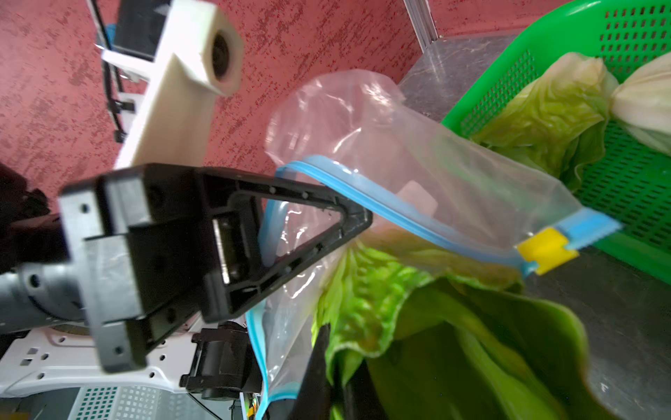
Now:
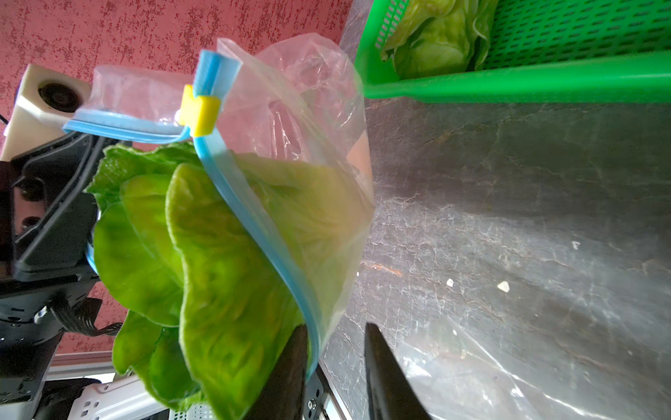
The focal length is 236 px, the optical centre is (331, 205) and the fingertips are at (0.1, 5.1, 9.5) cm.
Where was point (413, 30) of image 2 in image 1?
[521, 142]
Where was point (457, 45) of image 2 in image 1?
[553, 172]
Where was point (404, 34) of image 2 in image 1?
[509, 141]
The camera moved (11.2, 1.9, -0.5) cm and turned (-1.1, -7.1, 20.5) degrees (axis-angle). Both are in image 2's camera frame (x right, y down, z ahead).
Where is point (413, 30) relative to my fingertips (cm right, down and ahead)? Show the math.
Same point in image 1: (521, 142)
Lens distortion: small
With the camera's turn undone = (521, 142) rotated by (1.1, 7.1, -20.5) degrees = (535, 54)
Shift in x = 535 - 413 = 122 px
Pixels from centre = 535 - 331 = 204 px
Depth = (focal length * move right - pixels from centre * move ahead) / shift = (236 * 11.2 - 204 * (-0.5)) / 122 = (2643.2 - (-102)) / 122 = 2745.2 / 122 = 22.5 cm
Right of the camera ≈ 7.9 cm
Down from the camera ≈ -15.6 cm
Offset = (right, down, depth) - fingertips = (7.9, -15.6, 22.5) - (0.1, 5.1, 9.5) = (7.8, -20.7, 13.0) cm
Would the fingertips close on that exact spot? no
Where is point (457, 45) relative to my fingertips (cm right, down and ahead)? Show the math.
Same point in image 1: (553, 172)
Lens distortion: small
With the camera's turn undone = (553, 172) rotated by (1.1, 7.1, -20.5) degrees = (585, 71)
Shift in x = 585 - 457 = 128 px
Pixels from centre = 585 - 331 = 254 px
Depth = (focal length * move right - pixels from centre * move ahead) / shift = (236 * 11.2 - 254 * (-0.5)) / 128 = (2643.2 - (-127)) / 128 = 2770.2 / 128 = 21.6 cm
Right of the camera ≈ 11.7 cm
Down from the camera ≈ -13.7 cm
Offset = (right, down, depth) - fingertips = (11.7, -13.7, 21.6) - (0.1, 5.1, 9.5) = (11.6, -18.8, 12.1) cm
Would the fingertips close on that exact spot? no
